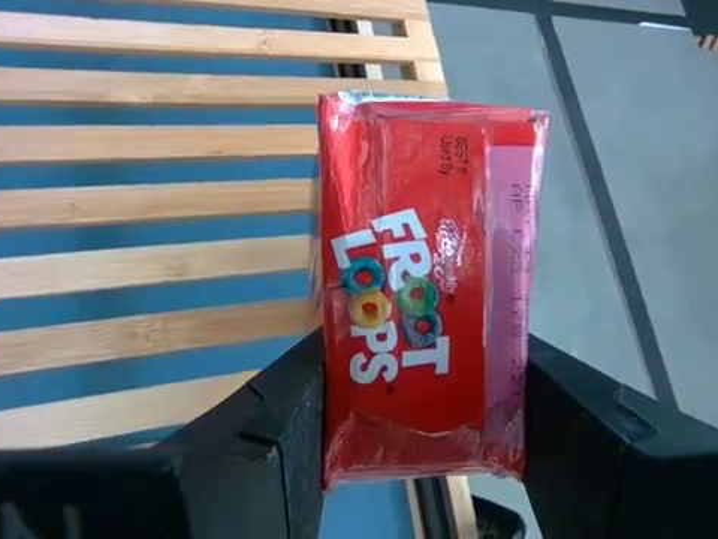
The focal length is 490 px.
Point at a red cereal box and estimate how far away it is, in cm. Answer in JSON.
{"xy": [431, 163], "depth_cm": 8.2}
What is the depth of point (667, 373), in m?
1.481
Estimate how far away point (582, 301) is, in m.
1.474
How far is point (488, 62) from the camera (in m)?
1.655
